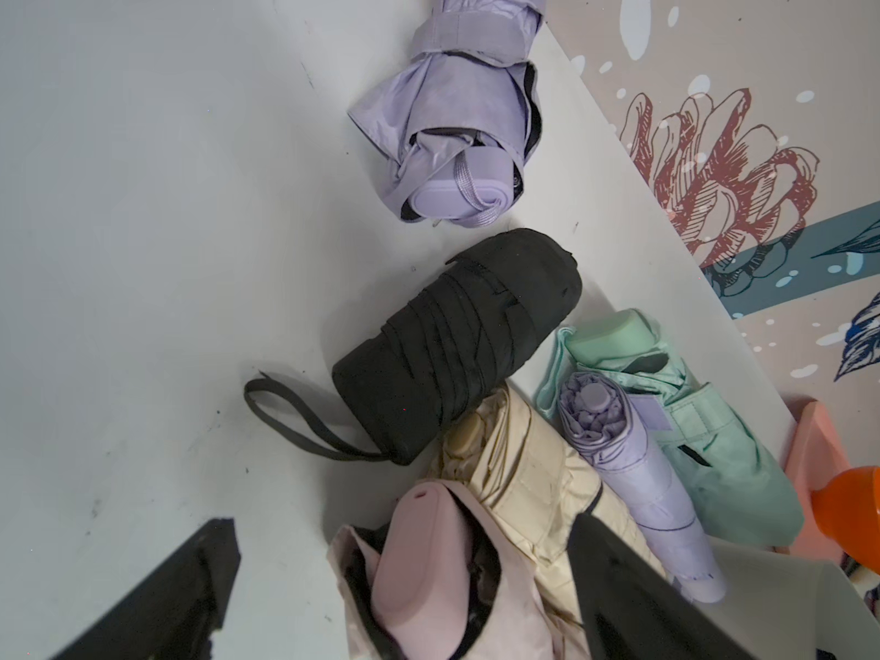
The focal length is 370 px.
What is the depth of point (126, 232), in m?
0.151
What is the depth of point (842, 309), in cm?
43.7
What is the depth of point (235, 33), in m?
0.193
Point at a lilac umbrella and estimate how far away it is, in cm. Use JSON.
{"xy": [452, 120], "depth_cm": 18.7}
